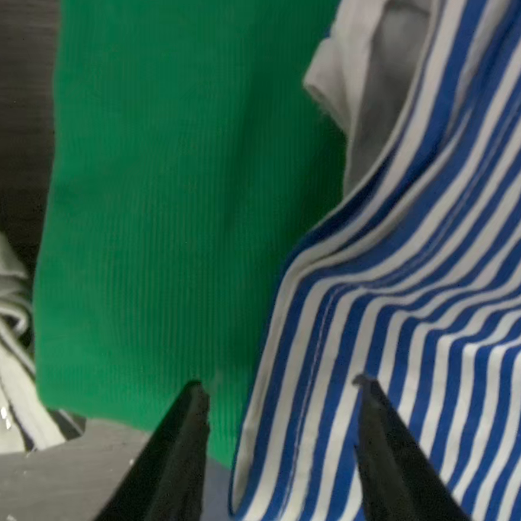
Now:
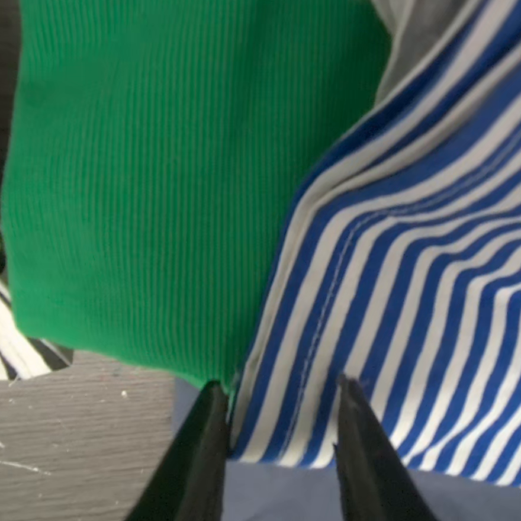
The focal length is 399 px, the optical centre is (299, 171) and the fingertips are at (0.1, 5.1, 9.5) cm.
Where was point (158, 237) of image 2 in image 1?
[165, 312]
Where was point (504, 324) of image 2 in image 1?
[473, 377]
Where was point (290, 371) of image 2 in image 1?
[287, 425]
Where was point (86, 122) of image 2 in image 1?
[106, 217]
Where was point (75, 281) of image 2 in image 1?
[92, 353]
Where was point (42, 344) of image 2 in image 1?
[60, 414]
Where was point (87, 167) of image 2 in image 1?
[106, 254]
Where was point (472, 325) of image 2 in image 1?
[443, 378]
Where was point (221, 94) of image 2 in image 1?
[217, 189]
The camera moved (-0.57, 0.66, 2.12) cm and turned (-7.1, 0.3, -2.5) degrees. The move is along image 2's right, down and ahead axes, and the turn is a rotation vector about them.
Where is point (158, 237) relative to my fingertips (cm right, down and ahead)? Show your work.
In image 1: (165, 312)
Lens distortion: small, but non-square pixels can throw off triangulation
Depth ≈ 9.9 cm
Right of the camera = (x − centre x) × depth ÷ focal length = (158 − 299) × 9.9 ÷ 399 = -3.5 cm
Down from the camera = (y − centre y) × depth ÷ focal length = (237 − 171) × 9.9 ÷ 399 = 1.6 cm
Offset = (right, down, depth) − fingertips = (-3.5, 1.6, 9.9) − (0.1, 5.1, 9.5) = (-3.6, -3.5, 0.4) cm
If I closed now, would that point be between the fingertips? no
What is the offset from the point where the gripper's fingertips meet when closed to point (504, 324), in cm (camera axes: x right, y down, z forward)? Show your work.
In image 1: (473, 377)
Lens distortion: small
Without the rotation = (473, 377) rotated by (7.1, -0.3, 2.5) degrees = (454, 324)
Disparity in x = 454 − 504 = -50 px
Pixels from centre = 454 − 299 = 155 px
Depth = (focal length × move right − pixels from centre × move ahead) ÷ disparity = (399 × (-0.57) − 155 × 2.12) ÷ (-50) = (-227.43 − 328.6) ÷ (-50) = -556.03 ÷ (-50) = 11.1 cm
Right of the camera ≈ 5.7 cm
Down from the camera ≈ 4.0 cm
Offset = (right, down, depth) − fingertips = (5.7, 4.0, 11.1) − (0.1, 5.1, 9.5) = (5.6, -1.1, 1.6) cm
If I closed now, would that point be between the fingertips? no
